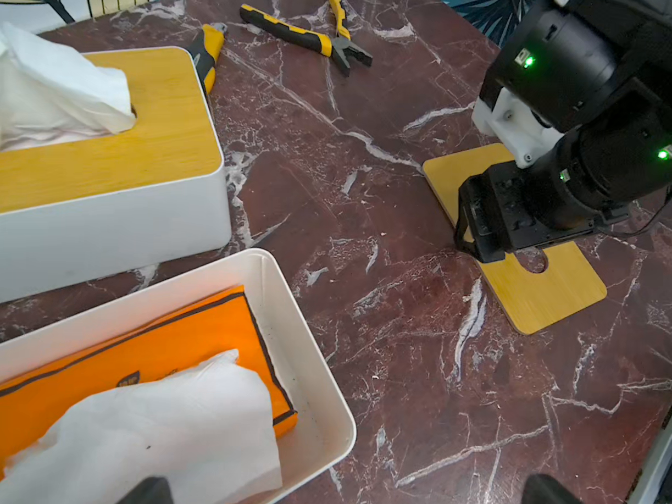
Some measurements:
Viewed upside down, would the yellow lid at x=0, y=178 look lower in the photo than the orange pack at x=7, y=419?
Yes
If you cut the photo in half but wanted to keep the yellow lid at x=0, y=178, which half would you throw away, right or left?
Right
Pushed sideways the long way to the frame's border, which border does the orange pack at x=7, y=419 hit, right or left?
Right
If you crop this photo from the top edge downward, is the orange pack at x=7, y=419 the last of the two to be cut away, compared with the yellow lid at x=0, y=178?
Yes
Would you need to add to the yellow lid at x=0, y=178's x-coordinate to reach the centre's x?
Yes
